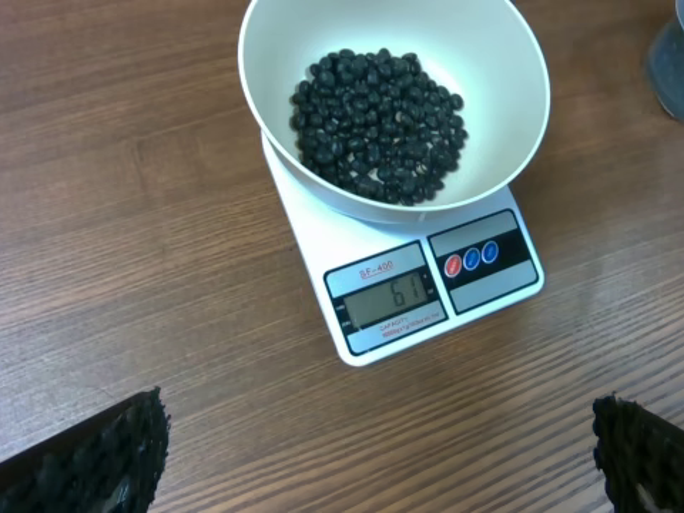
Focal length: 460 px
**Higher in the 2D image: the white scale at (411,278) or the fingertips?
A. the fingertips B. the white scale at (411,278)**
B. the white scale at (411,278)

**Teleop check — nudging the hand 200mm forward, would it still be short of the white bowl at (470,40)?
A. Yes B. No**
A. Yes

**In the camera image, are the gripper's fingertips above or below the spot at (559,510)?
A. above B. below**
A. above

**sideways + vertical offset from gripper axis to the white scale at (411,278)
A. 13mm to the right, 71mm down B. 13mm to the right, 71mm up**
A. 13mm to the right, 71mm down

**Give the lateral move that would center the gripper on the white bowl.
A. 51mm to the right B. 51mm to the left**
A. 51mm to the right

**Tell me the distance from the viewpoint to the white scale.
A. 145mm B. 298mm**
B. 298mm

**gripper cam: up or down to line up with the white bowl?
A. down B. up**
B. up

